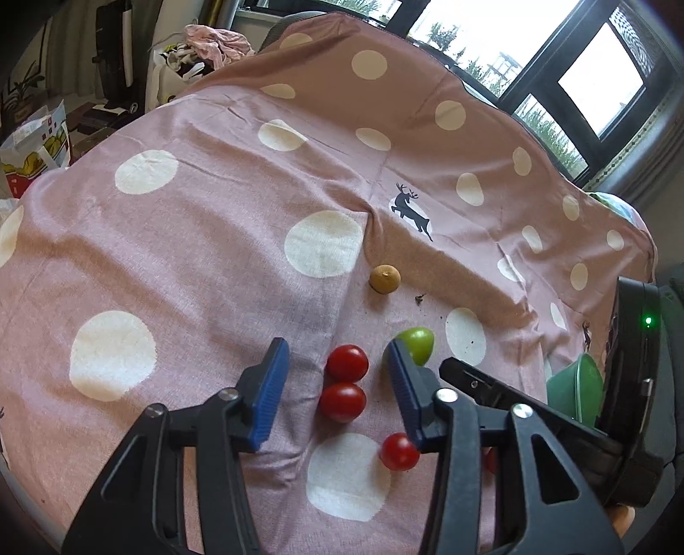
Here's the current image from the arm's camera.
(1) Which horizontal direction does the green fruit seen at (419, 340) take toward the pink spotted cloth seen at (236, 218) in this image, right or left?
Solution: left
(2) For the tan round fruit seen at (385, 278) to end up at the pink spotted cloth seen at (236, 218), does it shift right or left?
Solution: left
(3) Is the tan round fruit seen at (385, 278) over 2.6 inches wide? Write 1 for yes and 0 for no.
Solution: 0
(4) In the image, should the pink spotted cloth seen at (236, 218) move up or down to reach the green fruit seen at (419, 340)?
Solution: down
